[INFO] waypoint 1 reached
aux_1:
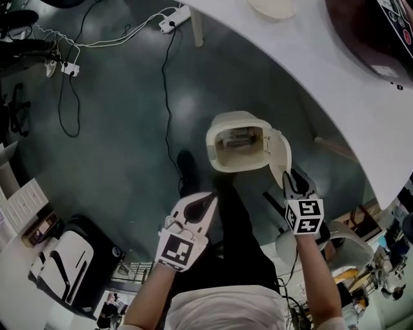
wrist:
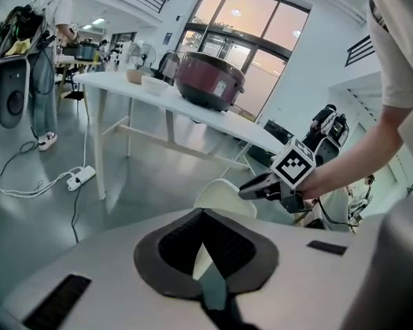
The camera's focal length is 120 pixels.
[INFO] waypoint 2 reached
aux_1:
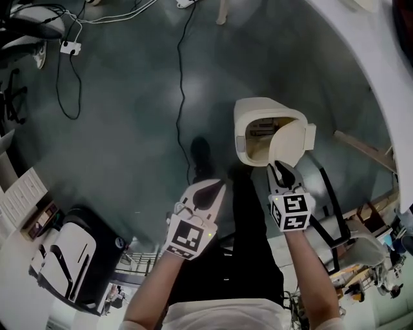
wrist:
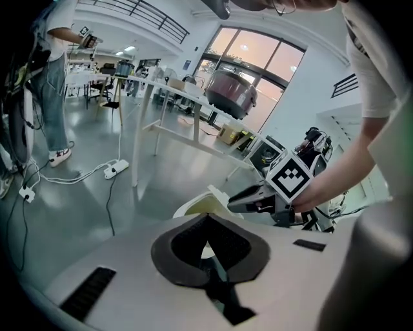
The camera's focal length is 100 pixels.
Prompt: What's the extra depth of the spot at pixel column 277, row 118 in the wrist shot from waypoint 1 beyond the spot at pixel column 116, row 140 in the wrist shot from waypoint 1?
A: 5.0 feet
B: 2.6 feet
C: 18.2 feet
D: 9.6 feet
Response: A

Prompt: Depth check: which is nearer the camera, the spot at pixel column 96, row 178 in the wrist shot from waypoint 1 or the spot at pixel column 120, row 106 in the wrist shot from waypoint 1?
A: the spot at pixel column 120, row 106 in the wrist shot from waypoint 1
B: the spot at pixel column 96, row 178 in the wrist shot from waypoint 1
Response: B

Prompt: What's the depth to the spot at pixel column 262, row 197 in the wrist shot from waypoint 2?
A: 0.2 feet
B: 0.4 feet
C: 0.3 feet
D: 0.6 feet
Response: D

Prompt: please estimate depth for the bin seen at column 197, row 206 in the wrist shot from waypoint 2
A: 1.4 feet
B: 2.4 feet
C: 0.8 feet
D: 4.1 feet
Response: A

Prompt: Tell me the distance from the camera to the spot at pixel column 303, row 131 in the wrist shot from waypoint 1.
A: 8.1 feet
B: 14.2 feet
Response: A

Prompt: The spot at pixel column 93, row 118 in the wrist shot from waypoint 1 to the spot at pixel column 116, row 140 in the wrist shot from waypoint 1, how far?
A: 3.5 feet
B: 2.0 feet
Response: B

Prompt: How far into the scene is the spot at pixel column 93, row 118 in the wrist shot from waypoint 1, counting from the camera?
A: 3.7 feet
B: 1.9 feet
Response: A

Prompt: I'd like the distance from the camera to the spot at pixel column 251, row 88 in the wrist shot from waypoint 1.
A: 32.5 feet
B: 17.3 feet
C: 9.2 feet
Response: C

